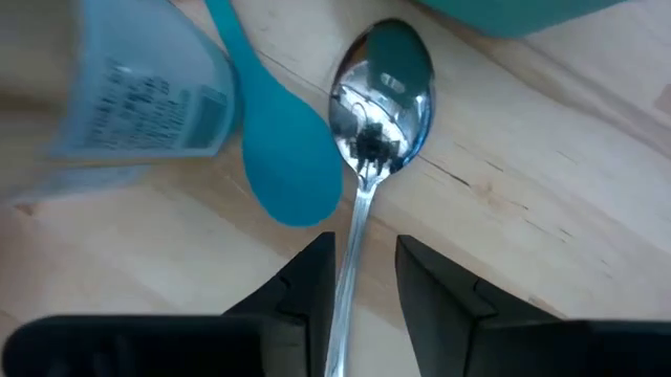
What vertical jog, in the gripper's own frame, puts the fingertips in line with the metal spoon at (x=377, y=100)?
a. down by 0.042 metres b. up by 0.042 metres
b
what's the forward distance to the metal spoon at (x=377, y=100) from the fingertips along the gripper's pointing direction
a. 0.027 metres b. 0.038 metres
b
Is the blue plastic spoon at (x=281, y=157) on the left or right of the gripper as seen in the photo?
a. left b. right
a
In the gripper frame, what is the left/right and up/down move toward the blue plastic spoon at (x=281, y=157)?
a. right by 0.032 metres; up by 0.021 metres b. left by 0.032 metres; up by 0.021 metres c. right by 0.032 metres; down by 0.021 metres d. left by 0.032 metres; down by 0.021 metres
b
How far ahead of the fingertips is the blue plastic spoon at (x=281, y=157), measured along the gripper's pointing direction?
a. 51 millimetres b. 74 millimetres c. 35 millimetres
c
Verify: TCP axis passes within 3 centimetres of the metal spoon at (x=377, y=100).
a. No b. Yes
a
